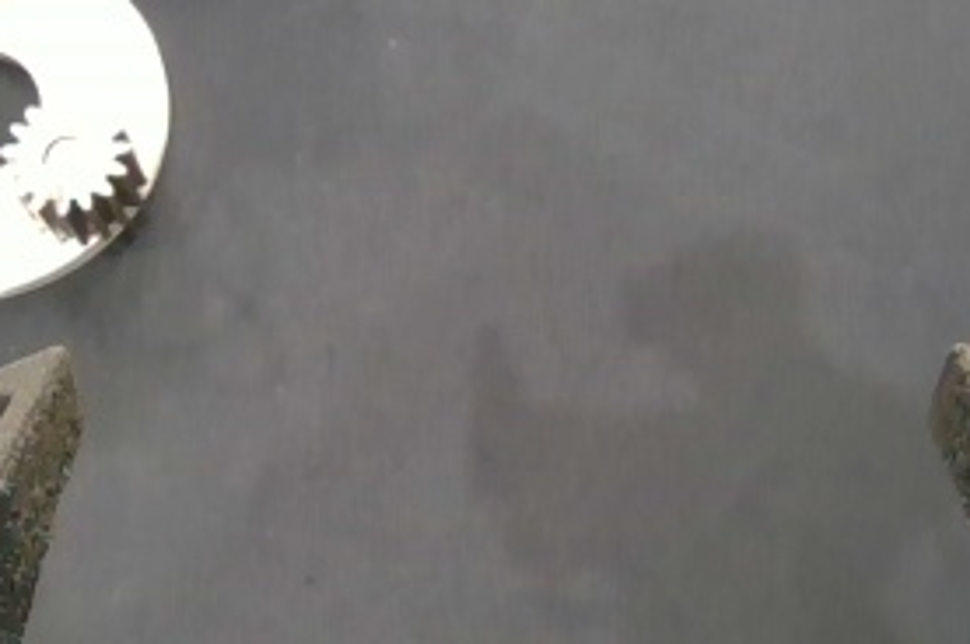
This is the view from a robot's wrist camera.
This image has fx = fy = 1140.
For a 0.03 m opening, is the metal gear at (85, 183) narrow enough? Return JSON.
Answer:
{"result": false}
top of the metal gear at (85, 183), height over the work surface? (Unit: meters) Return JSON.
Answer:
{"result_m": 0.024}
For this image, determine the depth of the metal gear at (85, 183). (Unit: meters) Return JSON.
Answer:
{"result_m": 0.382}
